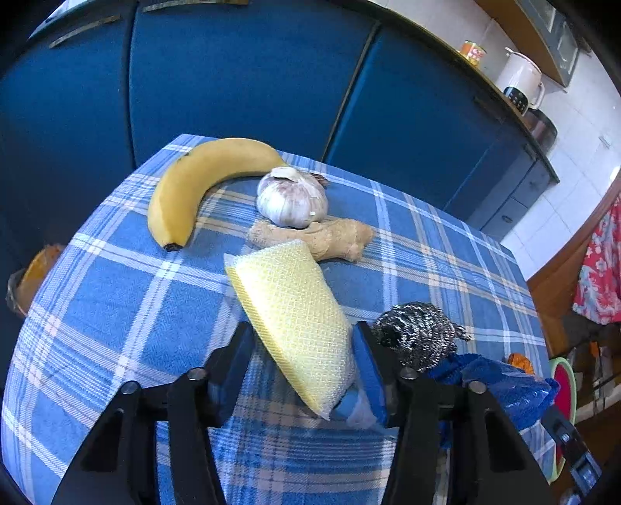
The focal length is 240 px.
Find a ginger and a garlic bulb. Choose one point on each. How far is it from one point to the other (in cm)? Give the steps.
Ginger: at (344, 239), depth ≈ 16.3 cm
Garlic bulb: at (292, 199), depth ≈ 16.2 cm
Offset across the image ≈ 4.6 cm
Depth offset = 16.3 - 16.2 = 0.1 cm
Total distance = sqrt(offset across the image^2 + depth offset^2) = sqrt(4.6^2 + 0.1^2) = 4.6 cm
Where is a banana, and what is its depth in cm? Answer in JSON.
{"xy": [214, 162], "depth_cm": 17.0}
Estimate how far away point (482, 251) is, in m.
0.261
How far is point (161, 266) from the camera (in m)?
0.134
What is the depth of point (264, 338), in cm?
10.6
